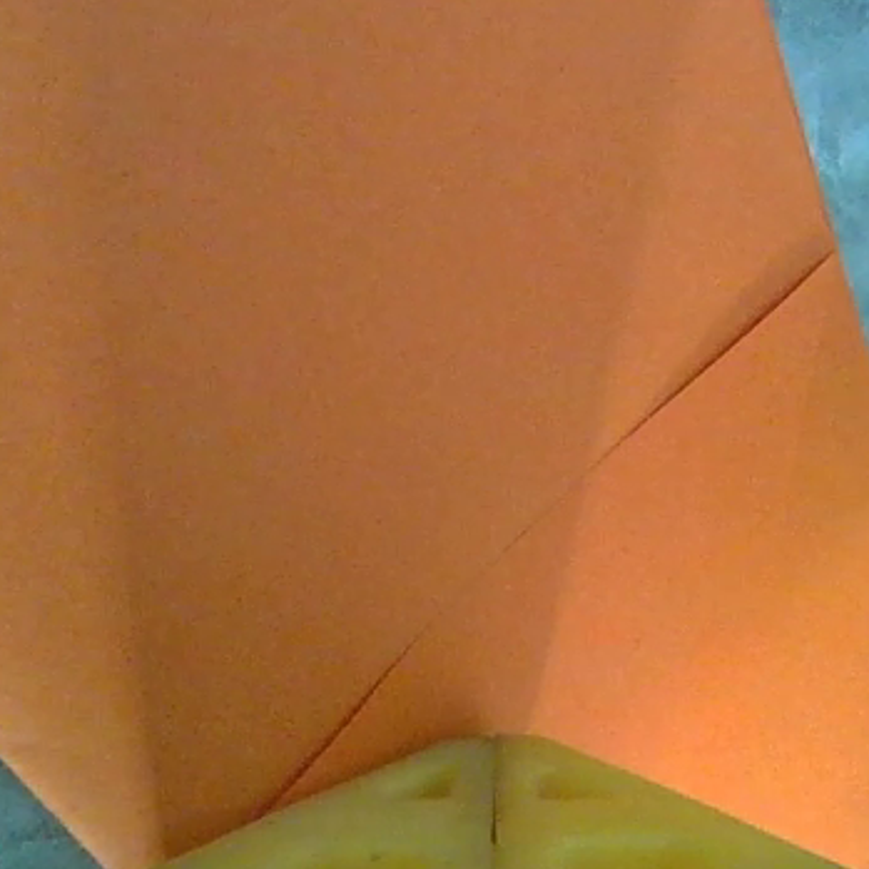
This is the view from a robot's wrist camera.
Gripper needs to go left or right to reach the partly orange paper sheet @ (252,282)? left
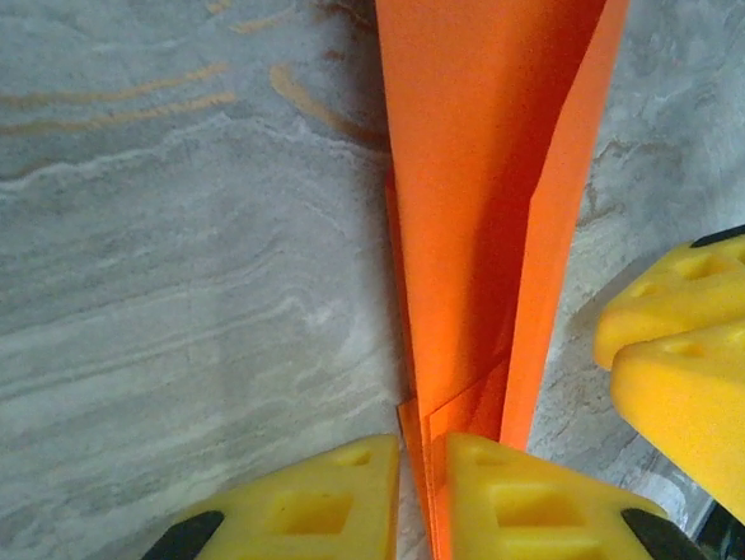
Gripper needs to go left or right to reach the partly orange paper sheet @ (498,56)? right
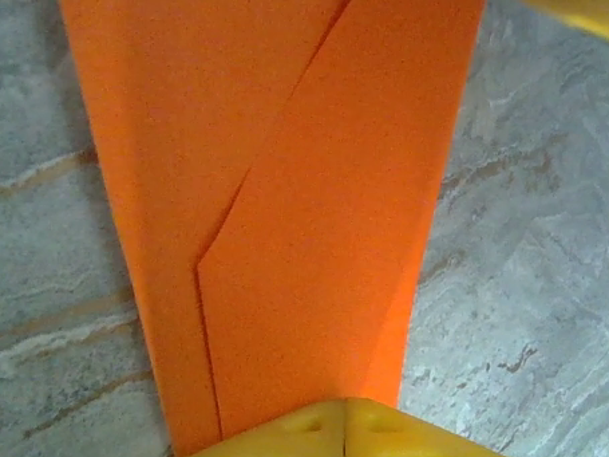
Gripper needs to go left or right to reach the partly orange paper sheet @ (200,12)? left
